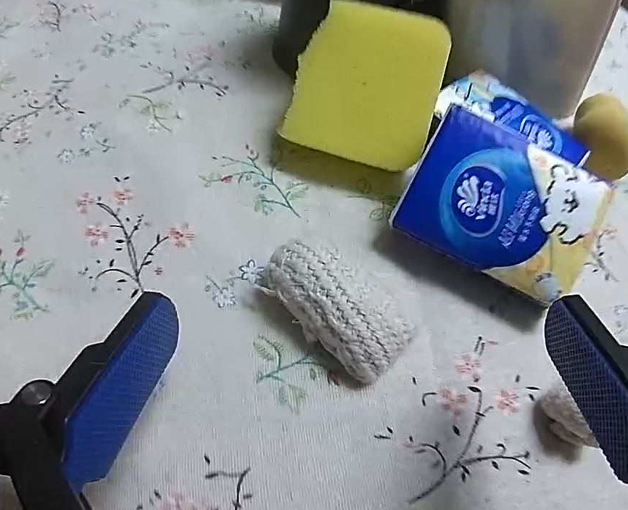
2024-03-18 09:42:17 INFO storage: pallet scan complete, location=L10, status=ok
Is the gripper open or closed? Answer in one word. Open
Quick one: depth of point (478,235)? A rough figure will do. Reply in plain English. 148 millimeters.
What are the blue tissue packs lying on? The blue tissue packs are lying on a floral-patterned tablecloth.
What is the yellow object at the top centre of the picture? It is a yellow sponge.
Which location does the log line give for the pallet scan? The log line gives the location as L10.
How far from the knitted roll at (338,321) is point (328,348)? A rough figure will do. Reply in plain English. My estimate is 12 millimeters.
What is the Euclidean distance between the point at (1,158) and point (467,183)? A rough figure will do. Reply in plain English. Estimated: 206 millimeters.
